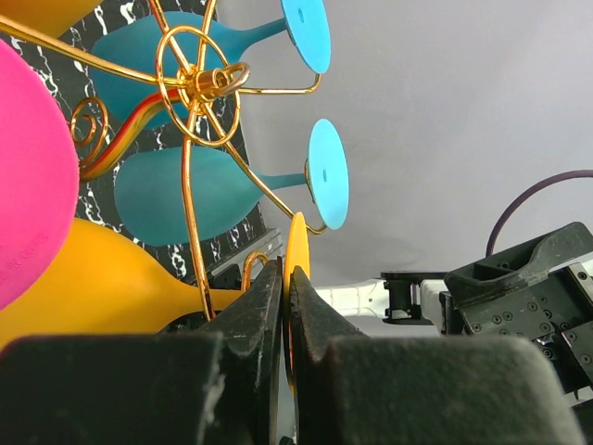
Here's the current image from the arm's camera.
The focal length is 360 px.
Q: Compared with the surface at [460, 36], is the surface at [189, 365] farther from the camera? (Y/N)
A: N
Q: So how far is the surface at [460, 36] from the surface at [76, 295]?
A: Measured point to point, the surface at [460, 36] and the surface at [76, 295] are 0.670 m apart.
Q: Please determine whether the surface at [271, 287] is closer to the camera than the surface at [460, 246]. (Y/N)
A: Y
